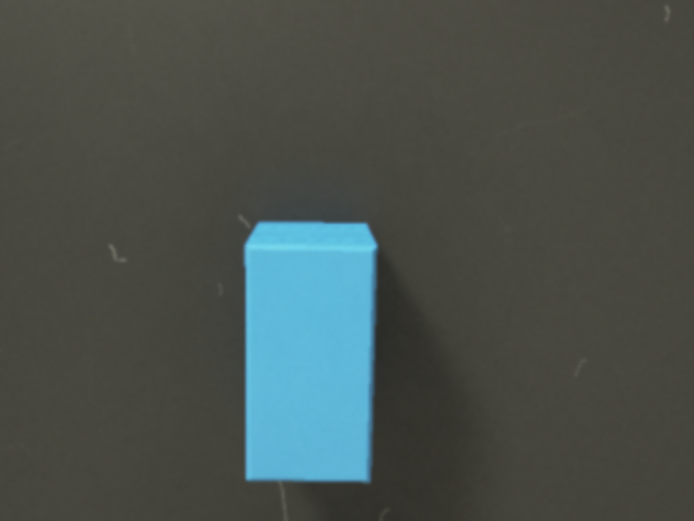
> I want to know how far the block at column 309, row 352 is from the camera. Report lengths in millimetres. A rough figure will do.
173mm
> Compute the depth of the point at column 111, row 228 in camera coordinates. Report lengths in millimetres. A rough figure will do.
207mm
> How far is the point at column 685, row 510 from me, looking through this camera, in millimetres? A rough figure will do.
228mm
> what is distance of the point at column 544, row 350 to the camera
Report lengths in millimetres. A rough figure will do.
218mm
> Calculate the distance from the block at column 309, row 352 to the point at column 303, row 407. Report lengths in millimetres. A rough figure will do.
13mm
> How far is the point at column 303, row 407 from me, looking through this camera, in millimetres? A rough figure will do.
176mm
